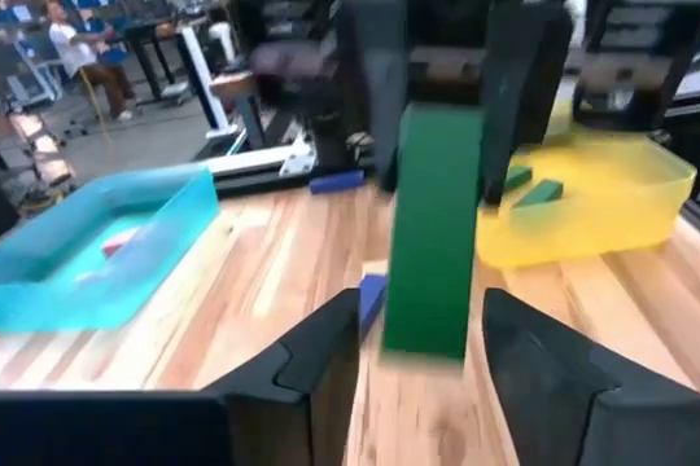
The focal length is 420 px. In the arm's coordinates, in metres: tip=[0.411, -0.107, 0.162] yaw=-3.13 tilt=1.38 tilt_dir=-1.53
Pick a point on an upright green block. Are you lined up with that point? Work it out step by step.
Upright green block: at (432, 233)
Going straight down, the gripper lands at: (426, 309)
Error right in the picture ≈ 0.004 m
Error up in the picture ≈ 0.014 m
Picture right, in the arm's axes = (cos(yaw), sin(yaw)) = (cos(-3.13), sin(-3.13)) = (-1.000, -0.012)
Picture up, in the arm's axes = (-sin(yaw), cos(yaw)) = (0.012, -1.000)
Move = error right × picture right + error up × picture up = 0.004 × (-1.000, -0.012) + 0.014 × (0.012, -1.000) = (-0.004, -0.014) m
Target = tip + move = (0.411, -0.107) + (-0.004, -0.014) = (0.407, -0.121) m
Length of the move = √((-0.004)² + (-0.014)²) = 0.015 m
Lined up (within 0.02 m)? 0.015 < 0.02, so yes
